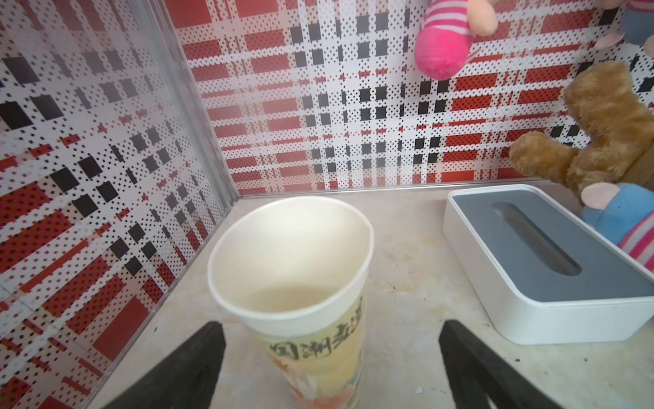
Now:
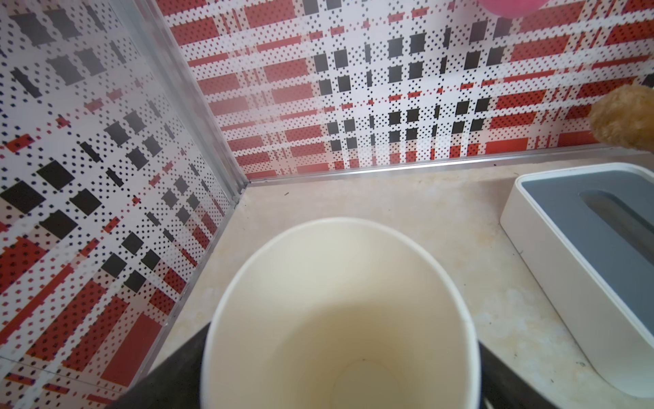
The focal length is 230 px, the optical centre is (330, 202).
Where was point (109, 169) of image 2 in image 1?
[128, 168]
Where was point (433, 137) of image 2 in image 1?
[398, 166]
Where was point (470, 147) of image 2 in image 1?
[429, 176]
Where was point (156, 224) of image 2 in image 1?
[158, 220]
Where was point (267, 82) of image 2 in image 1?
[263, 114]
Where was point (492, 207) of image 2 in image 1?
[438, 218]
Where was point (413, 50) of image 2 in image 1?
[378, 98]
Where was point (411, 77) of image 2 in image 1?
[378, 117]
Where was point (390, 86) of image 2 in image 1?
[361, 123]
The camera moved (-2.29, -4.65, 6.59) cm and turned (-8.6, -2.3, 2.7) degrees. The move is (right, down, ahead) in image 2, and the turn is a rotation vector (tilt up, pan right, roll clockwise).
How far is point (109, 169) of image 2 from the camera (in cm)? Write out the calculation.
Match in image 1: (128, 168)
Lens distortion: small
Without the rotation = (128, 168) rotated by (8.6, 2.3, -2.7) degrees = (136, 143)
Parallax in x = 136 - 109 = 27 px
Pixels from centre = 136 - 330 = -194 px
Depth = (focal length * move right - pixels from centre * move ahead) / parallax = (230 * (-2.29) - (-194) * 6.59) / 27 = (-526.7 - (-1278.46)) / 27 = 751.76 / 27 = 27.8 cm
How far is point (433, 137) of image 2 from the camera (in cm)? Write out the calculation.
Match in image 1: (398, 166)
Lens distortion: small
Without the rotation = (398, 166) rotated by (8.6, 2.3, -2.7) degrees = (408, 125)
Parallax in x = 408 - 433 = -25 px
Pixels from centre = 408 - 330 = 78 px
Depth = (focal length * move right - pixels from centre * move ahead) / parallax = (230 * (-2.29) - 78 * 6.59) / (-25) = (-526.7 - 514.02) / (-25) = -1040.72 / (-25) = 41.6 cm
